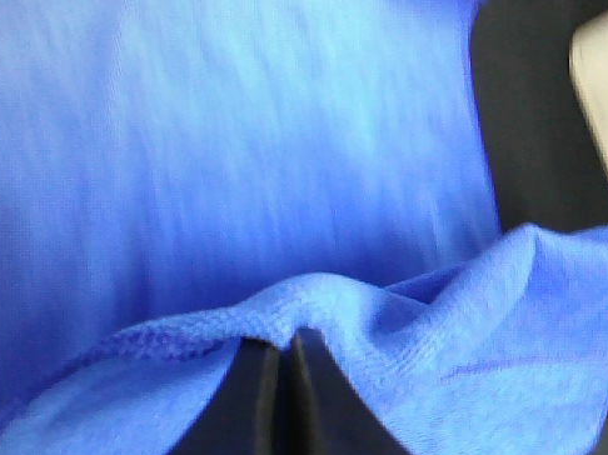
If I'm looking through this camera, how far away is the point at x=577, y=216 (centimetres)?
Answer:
45.2 centimetres
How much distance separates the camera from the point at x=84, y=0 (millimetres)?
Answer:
251 millimetres
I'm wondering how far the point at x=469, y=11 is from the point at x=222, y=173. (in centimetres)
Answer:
24.0 centimetres
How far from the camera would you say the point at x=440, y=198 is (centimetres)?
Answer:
36.5 centimetres
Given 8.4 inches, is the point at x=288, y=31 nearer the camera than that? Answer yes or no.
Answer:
No
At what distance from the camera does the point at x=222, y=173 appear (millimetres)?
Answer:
276 millimetres
